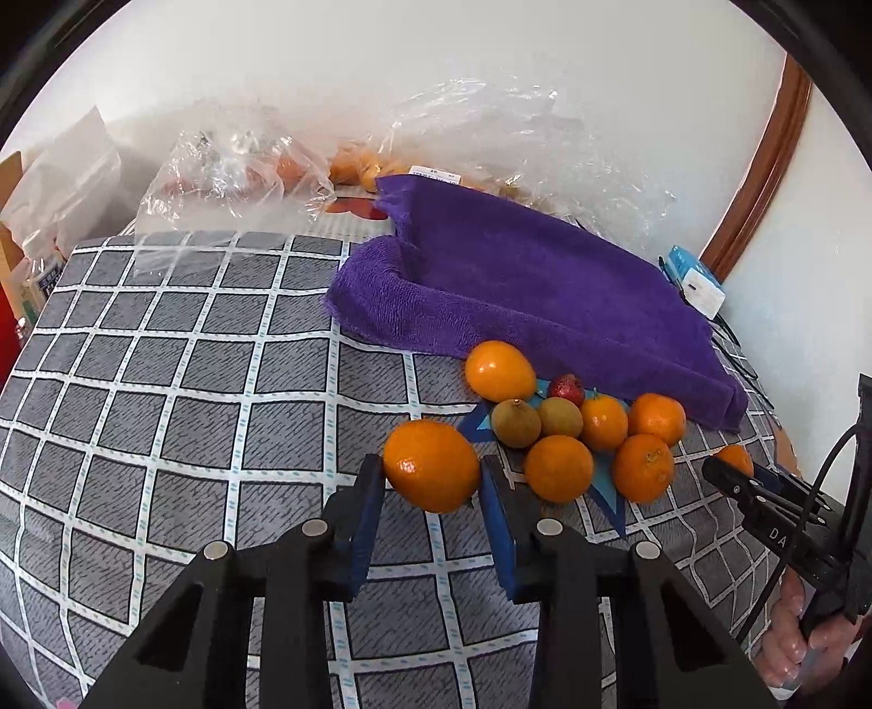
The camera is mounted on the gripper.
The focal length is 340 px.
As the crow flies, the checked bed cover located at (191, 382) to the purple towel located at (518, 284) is 0.242 m.
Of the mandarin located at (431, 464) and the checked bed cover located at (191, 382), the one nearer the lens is the mandarin.
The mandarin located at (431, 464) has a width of 0.035 m.
